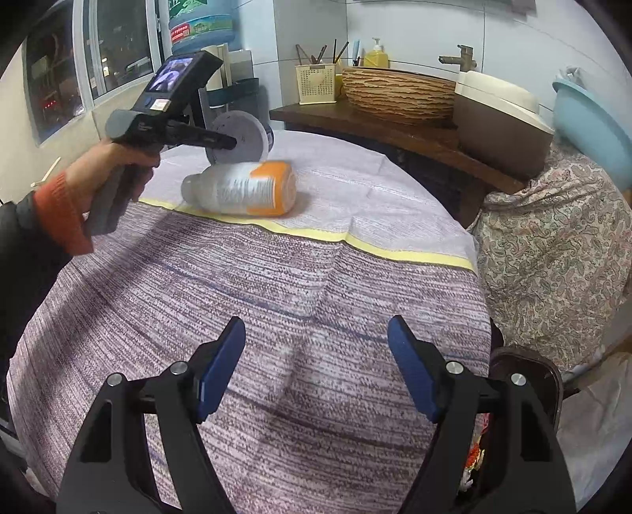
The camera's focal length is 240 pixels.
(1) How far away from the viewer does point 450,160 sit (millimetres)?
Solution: 429
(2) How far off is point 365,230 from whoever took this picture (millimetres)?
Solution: 243
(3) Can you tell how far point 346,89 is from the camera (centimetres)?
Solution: 57.5
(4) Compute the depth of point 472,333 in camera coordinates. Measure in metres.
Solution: 0.160
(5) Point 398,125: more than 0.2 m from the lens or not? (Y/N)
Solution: Y
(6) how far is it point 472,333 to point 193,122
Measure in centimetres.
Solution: 94.1
